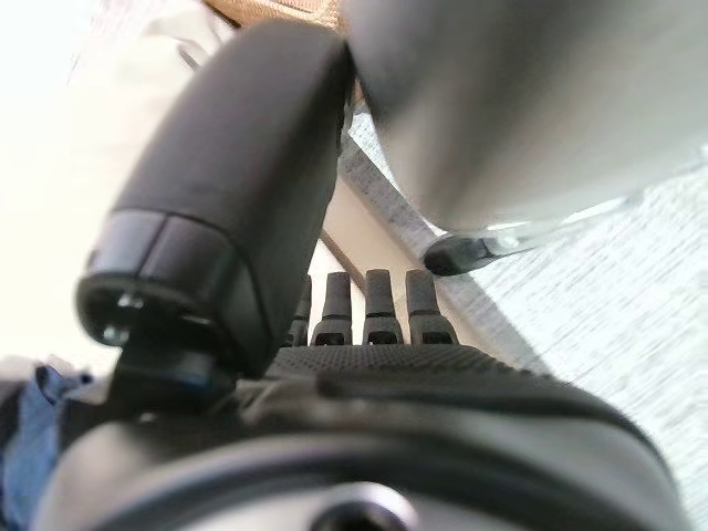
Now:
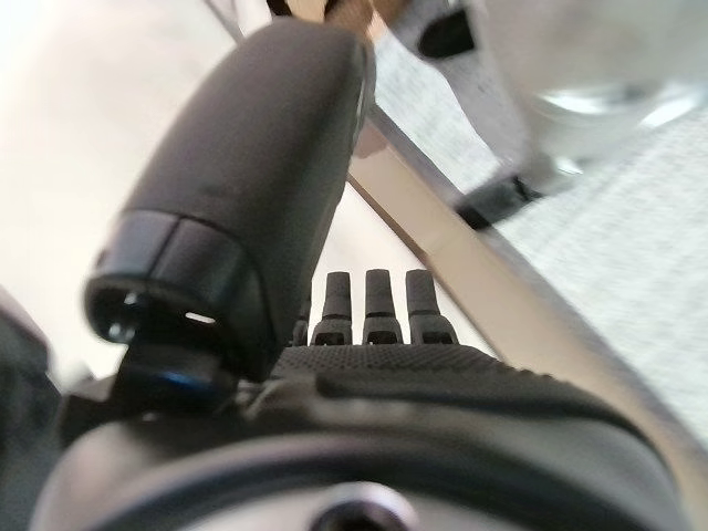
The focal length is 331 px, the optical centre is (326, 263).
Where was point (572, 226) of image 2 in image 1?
[536, 276]
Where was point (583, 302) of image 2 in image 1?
[547, 348]
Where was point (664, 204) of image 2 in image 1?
[622, 260]
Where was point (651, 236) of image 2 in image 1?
[609, 290]
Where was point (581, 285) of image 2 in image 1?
[544, 333]
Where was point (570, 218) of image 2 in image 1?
[534, 269]
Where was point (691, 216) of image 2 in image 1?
[648, 273]
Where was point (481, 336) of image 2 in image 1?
hidden
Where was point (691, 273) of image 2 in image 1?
[647, 327]
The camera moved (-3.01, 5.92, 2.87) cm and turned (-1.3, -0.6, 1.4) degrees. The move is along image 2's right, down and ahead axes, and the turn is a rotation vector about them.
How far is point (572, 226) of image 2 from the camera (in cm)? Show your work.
In image 1: (536, 276)
Lens distortion: small
Without the rotation = (536, 276) rotated by (1.3, 0.6, -1.4) degrees = (541, 263)
Disparity in y = 263 - 226 = 37 px
Pixels from centre = 263 - 263 = 0 px
Depth = (focal length * move down - pixels from centre * move ahead) / disparity = (331 * 5.92 - 0 * 2.87) / 37 = (1959.52 - 0) / 37 = 1959.52 / 37 = 53.0 cm
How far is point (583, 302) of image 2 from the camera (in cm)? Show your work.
In image 1: (547, 348)
Lens distortion: small
Without the rotation = (547, 348) rotated by (1.3, 0.6, -1.4) degrees = (553, 335)
Disparity in y = 335 - 302 = 33 px
Pixels from centre = 335 - 263 = 72 px
Depth = (focal length * move down - pixels from centre * move ahead) / disparity = (331 * 5.92 - 72 * 2.87) / 33 = (1959.52 - 206.64) / 33 = 1752.88 / 33 = 53.1 cm
